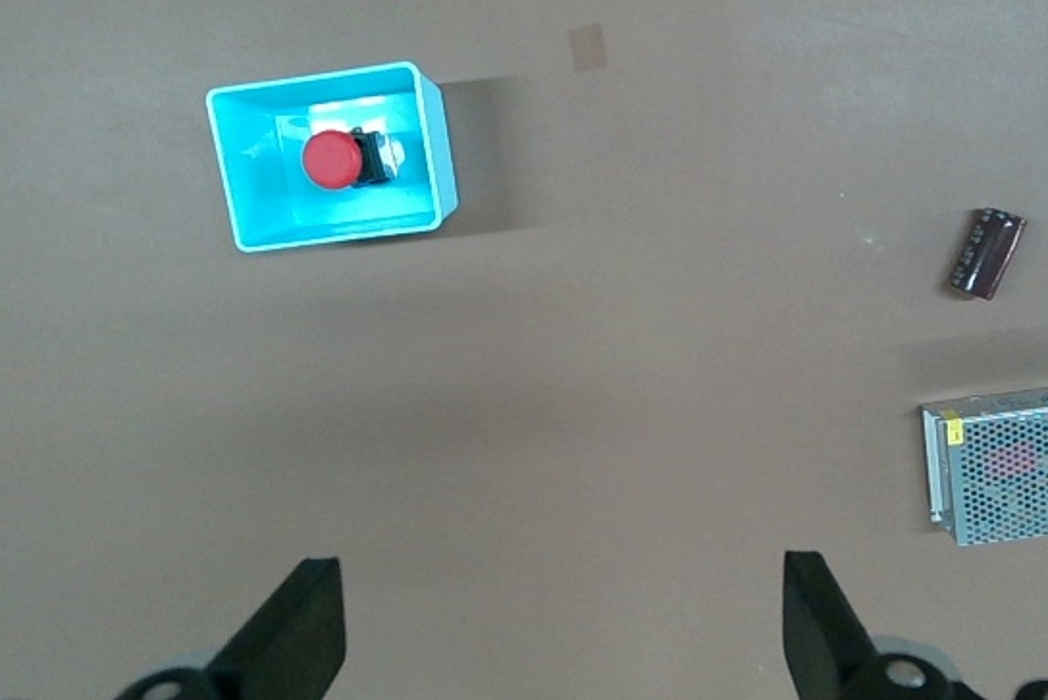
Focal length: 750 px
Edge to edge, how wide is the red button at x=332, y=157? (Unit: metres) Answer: 0.038 m
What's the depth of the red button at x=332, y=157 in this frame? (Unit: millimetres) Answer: 485 mm
